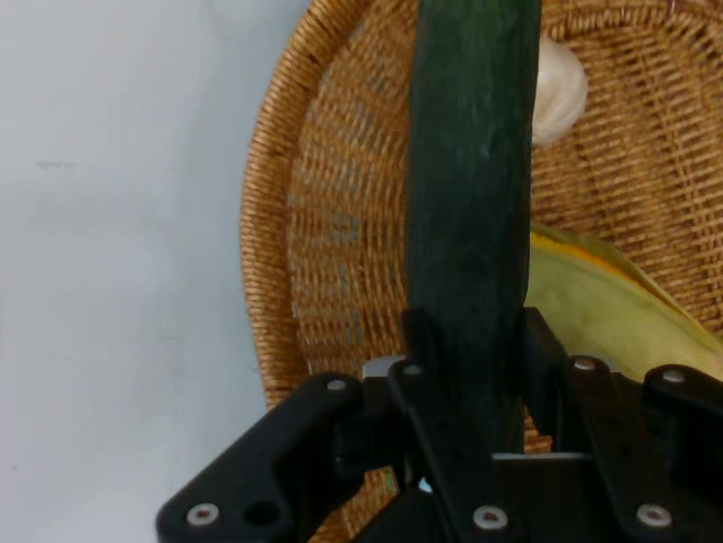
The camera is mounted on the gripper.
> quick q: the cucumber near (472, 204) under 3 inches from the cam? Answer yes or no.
No
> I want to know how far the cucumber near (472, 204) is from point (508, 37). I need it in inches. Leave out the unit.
1.7
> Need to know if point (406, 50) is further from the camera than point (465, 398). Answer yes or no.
Yes
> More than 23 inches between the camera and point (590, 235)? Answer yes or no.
No
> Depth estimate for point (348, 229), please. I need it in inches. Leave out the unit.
11.8
